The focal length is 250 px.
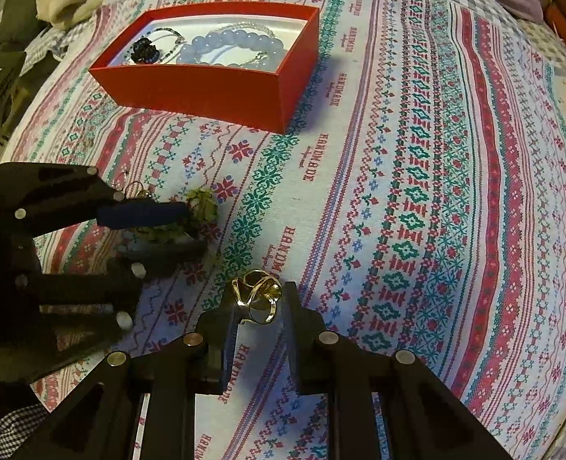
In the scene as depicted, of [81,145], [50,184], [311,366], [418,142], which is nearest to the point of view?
[311,366]

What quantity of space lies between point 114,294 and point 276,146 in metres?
0.128

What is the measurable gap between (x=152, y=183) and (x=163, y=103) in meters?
0.068

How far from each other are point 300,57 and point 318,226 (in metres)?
0.108

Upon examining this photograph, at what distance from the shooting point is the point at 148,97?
6.37 inches

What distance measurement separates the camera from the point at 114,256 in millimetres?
148

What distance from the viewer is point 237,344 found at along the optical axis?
0.128 m

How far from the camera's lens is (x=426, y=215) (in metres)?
0.135

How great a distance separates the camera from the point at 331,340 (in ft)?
0.250

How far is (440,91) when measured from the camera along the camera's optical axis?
158 millimetres

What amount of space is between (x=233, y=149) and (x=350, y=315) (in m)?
0.125

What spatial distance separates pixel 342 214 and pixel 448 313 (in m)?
0.088

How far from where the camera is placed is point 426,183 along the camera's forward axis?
0.462ft

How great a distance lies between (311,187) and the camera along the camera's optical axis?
14.7cm

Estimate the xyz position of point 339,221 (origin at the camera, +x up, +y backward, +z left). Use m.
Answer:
(0.005, -0.140, -0.032)

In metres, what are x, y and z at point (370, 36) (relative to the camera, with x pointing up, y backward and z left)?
(0.181, -0.179, -0.087)

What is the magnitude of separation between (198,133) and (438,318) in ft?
0.647

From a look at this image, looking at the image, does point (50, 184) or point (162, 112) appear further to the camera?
point (162, 112)

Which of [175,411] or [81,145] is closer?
[175,411]

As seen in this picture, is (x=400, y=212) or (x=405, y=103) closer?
(x=400, y=212)

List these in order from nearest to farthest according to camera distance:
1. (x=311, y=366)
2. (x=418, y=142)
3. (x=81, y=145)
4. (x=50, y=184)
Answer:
1. (x=311, y=366)
2. (x=50, y=184)
3. (x=418, y=142)
4. (x=81, y=145)

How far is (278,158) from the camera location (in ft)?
0.509

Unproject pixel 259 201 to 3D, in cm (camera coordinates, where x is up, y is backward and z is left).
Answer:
(1.7, -14.9, 1.4)
